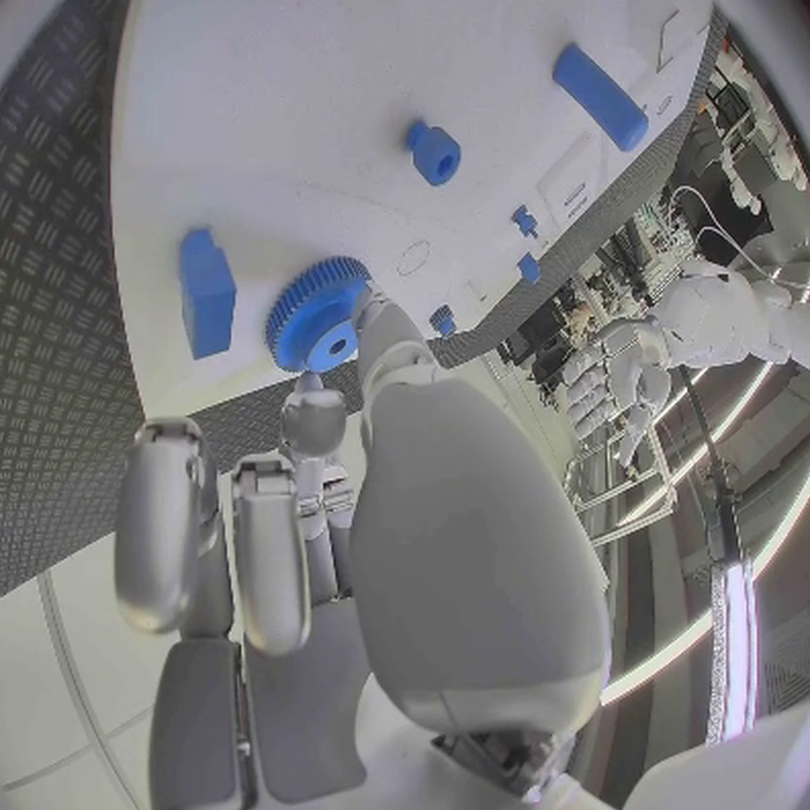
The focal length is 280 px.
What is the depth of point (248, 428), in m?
0.212
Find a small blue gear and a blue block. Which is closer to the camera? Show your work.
Small blue gear: at (311, 328), depth ≈ 11.8 cm
Blue block: at (209, 289), depth ≈ 6.0 cm
Comparison: 6.0 < 11.8
Answer: blue block
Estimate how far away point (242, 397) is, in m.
0.174
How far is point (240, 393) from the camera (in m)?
0.154
